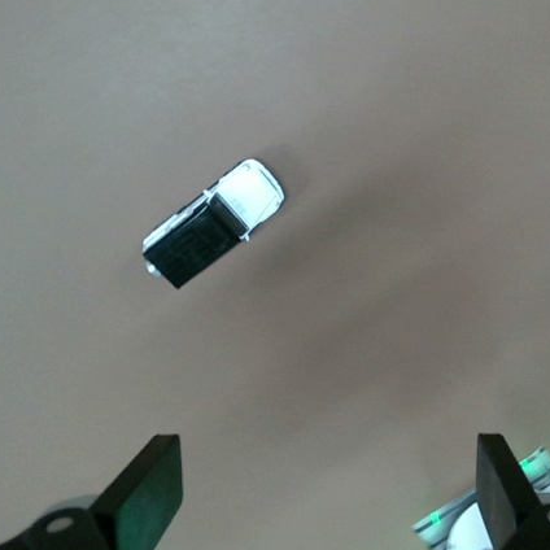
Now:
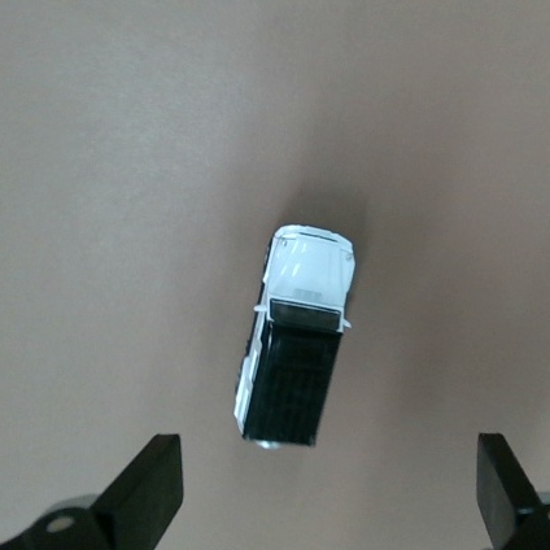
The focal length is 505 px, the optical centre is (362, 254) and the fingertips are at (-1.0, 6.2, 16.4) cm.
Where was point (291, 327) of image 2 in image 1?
[217, 215]
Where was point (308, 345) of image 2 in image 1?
[217, 232]
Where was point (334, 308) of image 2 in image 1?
[246, 224]
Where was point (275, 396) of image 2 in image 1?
[179, 245]
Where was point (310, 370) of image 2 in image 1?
[209, 246]
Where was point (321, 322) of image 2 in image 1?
[234, 226]
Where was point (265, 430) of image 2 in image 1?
[158, 259]
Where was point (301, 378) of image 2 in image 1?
[201, 246]
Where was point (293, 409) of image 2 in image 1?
[183, 260]
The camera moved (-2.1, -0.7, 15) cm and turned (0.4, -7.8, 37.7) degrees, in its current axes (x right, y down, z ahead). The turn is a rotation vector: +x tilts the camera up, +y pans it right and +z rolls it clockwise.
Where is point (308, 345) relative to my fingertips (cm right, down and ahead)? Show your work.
In image 1: (217, 232)
Lens distortion: small
Without the rotation = (217, 232) rotated by (-0.4, 7.8, -37.7) degrees = (302, 305)
Parallax in y = 305 - 345 = -40 px
Pixels from centre = 305 - 254 = 51 px
Depth = (focal length * move down - pixels from centre * move ahead) / parallax = (505 * (-0.7) - 51 * 15) / (-40) = (-353.5 - 765) / (-40) = -1118.5 / (-40) = 28.0 cm
Right of the camera = (x - centre x) * depth / focal length = (308 - 362) * 28.0 / 505 = -3.0 cm
Down from the camera = (y - centre y) * depth / focal length = (345 - 254) * 28.0 / 505 = 5.0 cm
From the fingertips = (right, down, depth) - fingertips = (-3.0, 5.0, 28.0) - (-1.0, 6.2, 16.4) = (-2.0, -1.2, 11.6) cm
Would closing now pinch that exact spot? no
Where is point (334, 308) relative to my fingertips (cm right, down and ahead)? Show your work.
In image 1: (246, 224)
Lens distortion: small
Without the rotation = (246, 224) rotated by (-0.4, 7.8, -37.7) degrees = (319, 282)
Parallax in y = 282 - 308 = -26 px
Pixels from centre = 282 - 254 = 28 px
Depth = (focal length * move down - pixels from centre * move ahead) / parallax = (505 * (-0.7) - 28 * 15) / (-26) = (-353.5 - 420) / (-26) = -773.5 / (-26) = 29.8 cm
Right of the camera = (x - centre x) * depth / focal length = (334 - 362) * 29.8 / 505 = -1.7 cm
Down from the camera = (y - centre y) * depth / focal length = (308 - 254) * 29.8 / 505 = 3.2 cm
From the fingertips = (right, down, depth) - fingertips = (-1.7, 3.2, 29.8) - (-1.0, 6.2, 16.4) = (-0.7, -3.0, 13.4) cm
Would closing now pinch that exact spot? no
